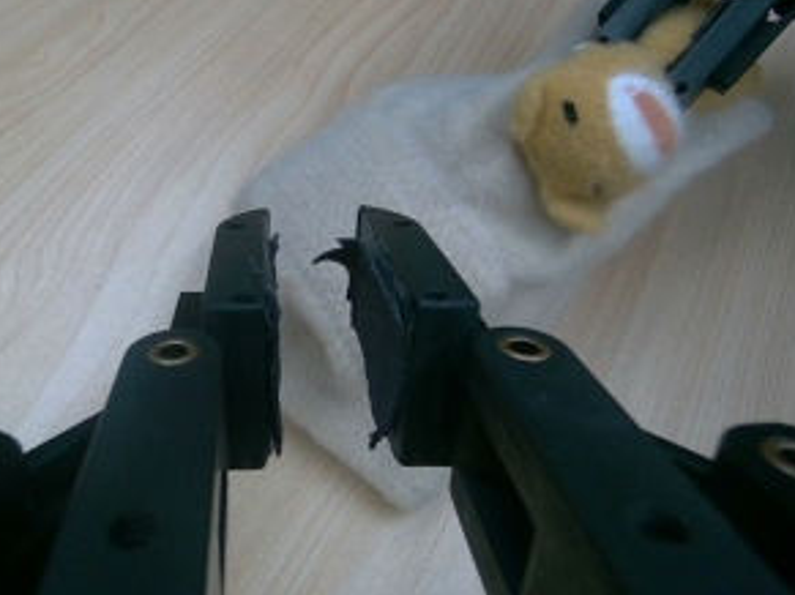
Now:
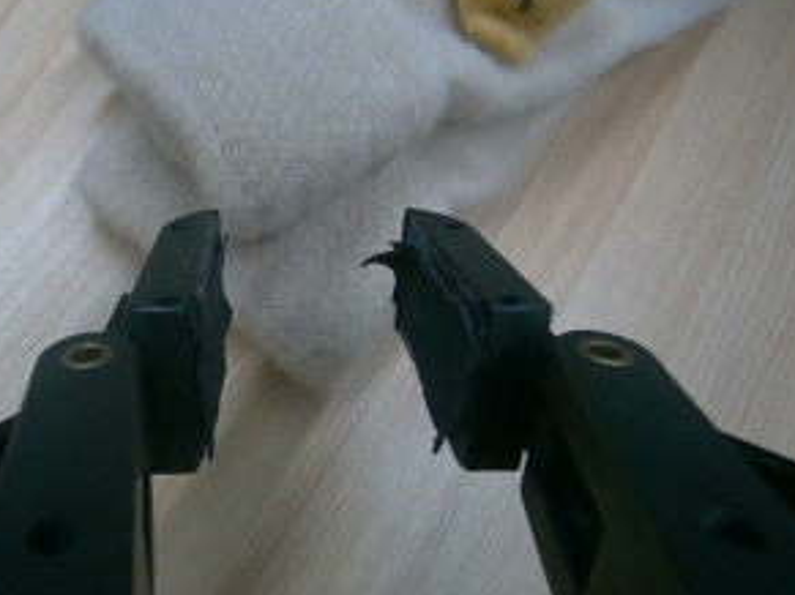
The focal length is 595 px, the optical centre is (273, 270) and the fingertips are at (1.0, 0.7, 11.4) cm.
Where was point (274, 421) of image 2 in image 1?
[379, 535]
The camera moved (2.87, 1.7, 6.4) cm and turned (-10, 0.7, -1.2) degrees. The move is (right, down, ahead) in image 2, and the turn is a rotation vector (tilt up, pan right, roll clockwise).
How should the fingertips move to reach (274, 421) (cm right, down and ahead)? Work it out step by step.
In image 1: (379, 535)
Lens distortion: small
With the camera's turn undone = (379, 535) rotated by (10, -0.7, 1.2) degrees = (361, 420)
Disparity in x = 361 − 274 = 87 px
Pixels from centre = 361 − 273 = 88 px
Depth = (focal length × move right − pixels from centre × move ahead) / disparity = (595 × 2.87 − 88 × 6.4) / 87 = (1707.65 − 563.2) / 87 = 1144.45 / 87 = 13.2 cm
Right of the camera = (x − centre x) × depth / focal length = (274 − 273) × 13.2 / 595 = 0.0 cm
Down from the camera = (y − centre y) × depth / focal length = (421 − 270) × 13.2 / 595 = 3.3 cm
Offset = (right, down, depth) − fingertips = (0.0, 3.3, 13.2) − (1.0, 0.7, 11.4) = (-1.0, 2.6, 1.8) cm
Would the fingertips close on that exact spot? no
